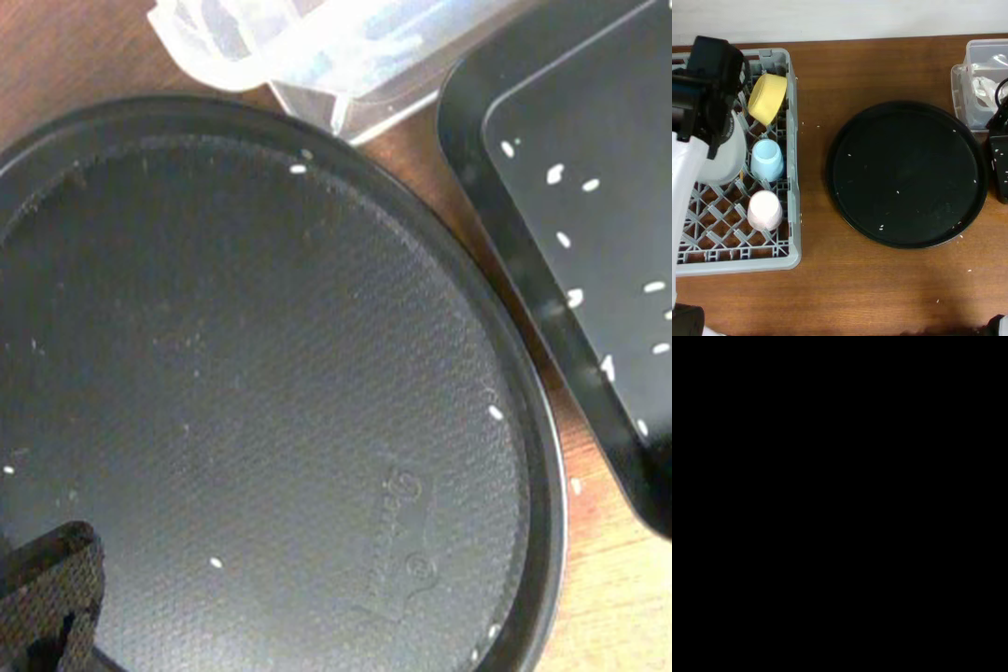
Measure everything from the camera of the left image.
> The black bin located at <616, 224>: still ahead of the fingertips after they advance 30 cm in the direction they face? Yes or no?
No
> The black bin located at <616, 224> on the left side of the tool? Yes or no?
No
